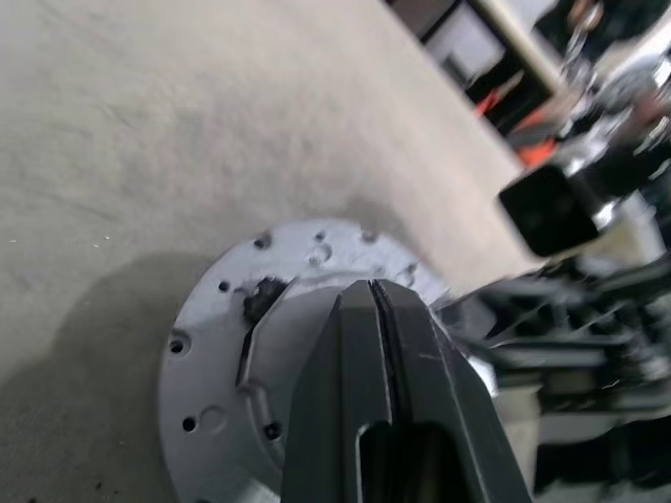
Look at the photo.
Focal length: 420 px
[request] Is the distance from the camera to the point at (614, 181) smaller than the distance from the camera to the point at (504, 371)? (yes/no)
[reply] No
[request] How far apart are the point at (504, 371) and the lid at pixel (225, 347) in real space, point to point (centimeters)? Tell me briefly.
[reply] As the crow flies, the point at (504, 371) to the lid at pixel (225, 347) is 7.4 centimeters.
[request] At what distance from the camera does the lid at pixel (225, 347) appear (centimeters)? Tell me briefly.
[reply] Relative to the camera, the lid at pixel (225, 347) sits at a depth of 9.8 centimeters.
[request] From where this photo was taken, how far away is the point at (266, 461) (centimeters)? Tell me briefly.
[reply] The depth of the point at (266, 461) is 9.1 centimeters.
